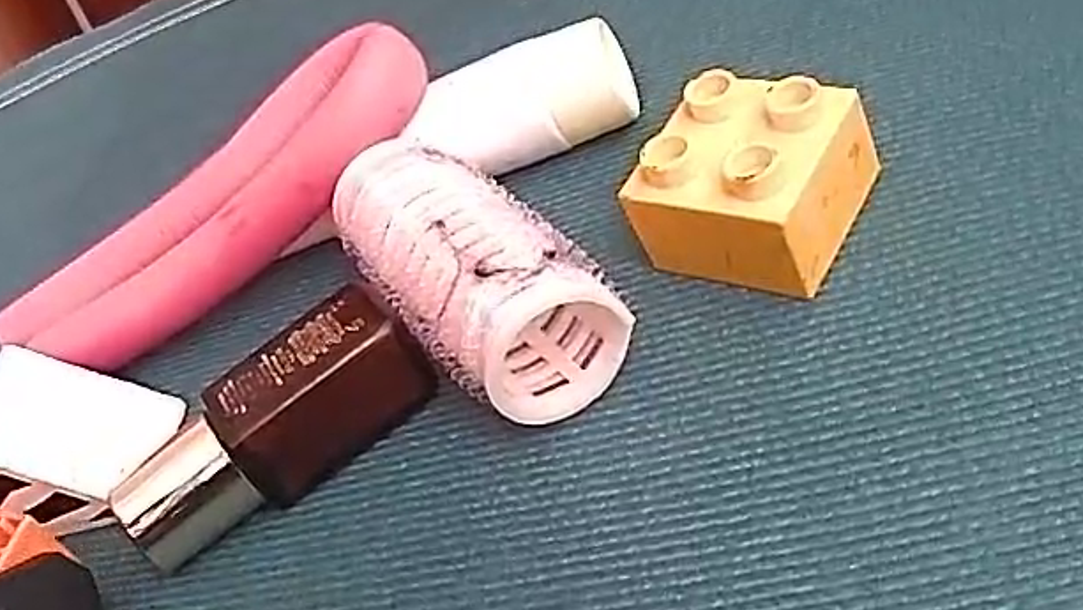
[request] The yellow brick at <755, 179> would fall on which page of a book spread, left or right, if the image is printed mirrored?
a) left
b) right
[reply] a
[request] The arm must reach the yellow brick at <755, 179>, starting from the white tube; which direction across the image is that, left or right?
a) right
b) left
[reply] a
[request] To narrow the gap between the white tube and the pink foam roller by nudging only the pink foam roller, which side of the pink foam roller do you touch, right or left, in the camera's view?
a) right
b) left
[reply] b
